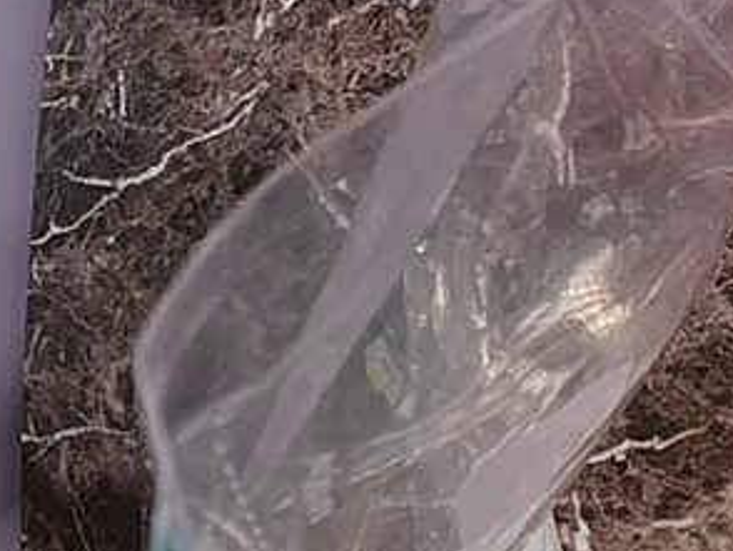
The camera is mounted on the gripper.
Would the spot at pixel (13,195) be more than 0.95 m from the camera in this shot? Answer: No
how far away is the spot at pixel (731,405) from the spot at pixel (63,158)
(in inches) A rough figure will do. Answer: Approx. 21 in
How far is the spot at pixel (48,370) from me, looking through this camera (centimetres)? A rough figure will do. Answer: Approx. 63 cm
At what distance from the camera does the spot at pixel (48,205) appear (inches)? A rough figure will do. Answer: Approx. 26 in
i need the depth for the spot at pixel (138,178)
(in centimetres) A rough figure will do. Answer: Approx. 57 cm
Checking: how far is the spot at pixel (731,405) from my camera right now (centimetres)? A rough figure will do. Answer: Approx. 30 cm
